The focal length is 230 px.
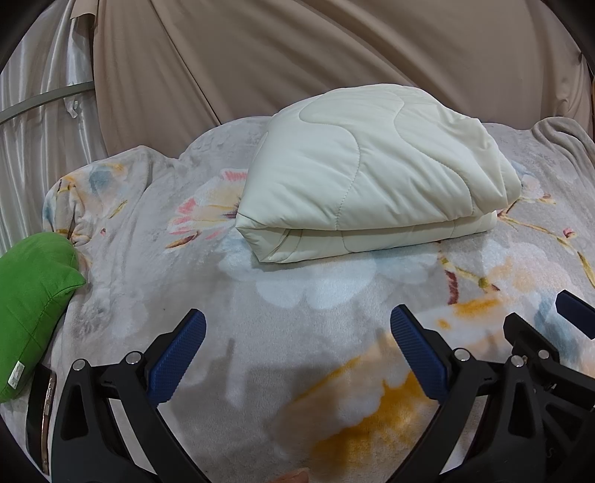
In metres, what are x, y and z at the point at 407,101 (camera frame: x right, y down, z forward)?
(0.105, -0.130, 0.165)

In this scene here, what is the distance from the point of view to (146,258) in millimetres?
263

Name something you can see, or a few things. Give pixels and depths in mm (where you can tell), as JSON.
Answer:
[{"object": "green pillow", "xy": [29, 304]}, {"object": "cream quilted comforter", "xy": [372, 174], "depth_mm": 138}]

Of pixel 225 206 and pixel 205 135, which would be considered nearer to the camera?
pixel 225 206

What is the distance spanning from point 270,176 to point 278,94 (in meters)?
0.373

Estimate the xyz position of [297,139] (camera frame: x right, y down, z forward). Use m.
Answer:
(0.002, -0.078, 0.163)

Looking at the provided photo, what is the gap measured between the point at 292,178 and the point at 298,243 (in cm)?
5.0

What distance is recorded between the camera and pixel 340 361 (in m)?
0.125

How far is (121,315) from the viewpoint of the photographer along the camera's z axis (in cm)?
18.3

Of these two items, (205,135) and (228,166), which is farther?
(205,135)

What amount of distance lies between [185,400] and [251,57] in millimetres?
540

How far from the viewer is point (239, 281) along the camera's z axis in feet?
0.646

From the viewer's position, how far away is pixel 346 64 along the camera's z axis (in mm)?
347

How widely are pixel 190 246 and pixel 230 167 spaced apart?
0.186 meters

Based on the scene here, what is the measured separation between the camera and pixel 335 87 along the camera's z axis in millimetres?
390

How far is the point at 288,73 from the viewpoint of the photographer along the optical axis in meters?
0.375

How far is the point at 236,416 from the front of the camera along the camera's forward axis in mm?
103

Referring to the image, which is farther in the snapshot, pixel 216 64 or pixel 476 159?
pixel 216 64
